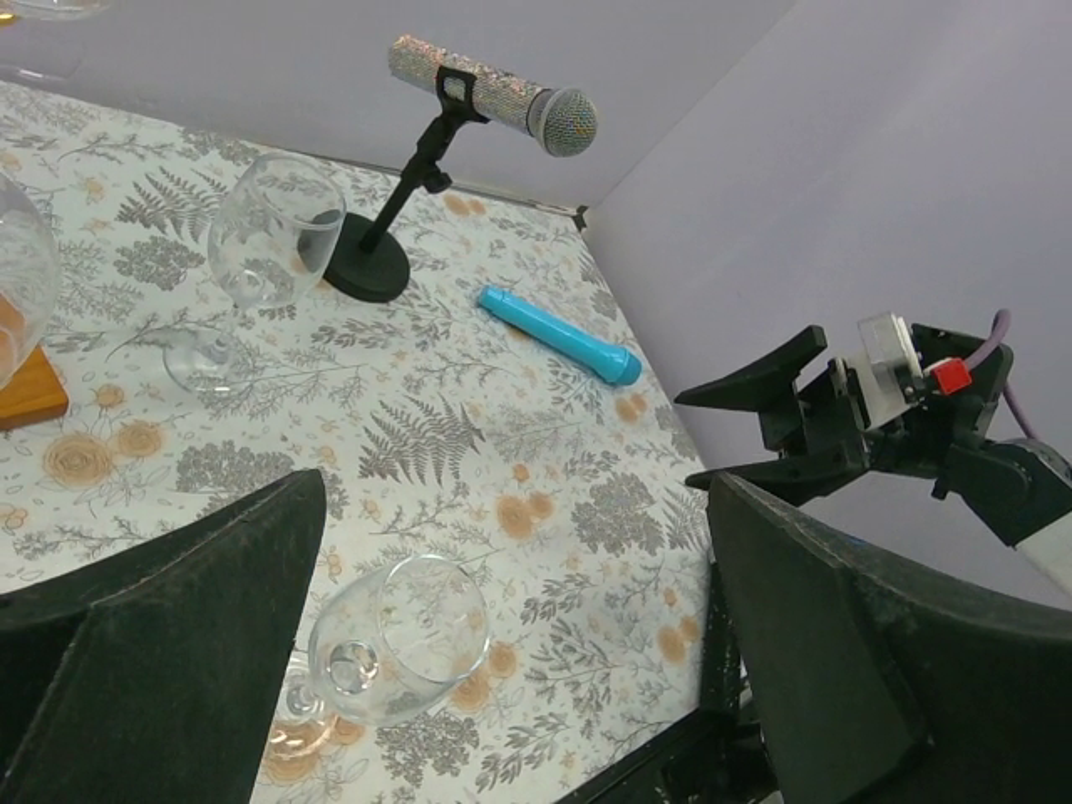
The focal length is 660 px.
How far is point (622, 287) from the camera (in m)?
1.071
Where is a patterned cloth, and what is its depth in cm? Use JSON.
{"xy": [463, 444], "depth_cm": 65.9}
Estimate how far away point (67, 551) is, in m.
0.407
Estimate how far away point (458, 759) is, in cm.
48.9
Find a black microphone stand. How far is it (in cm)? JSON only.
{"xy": [371, 263], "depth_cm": 69.3}
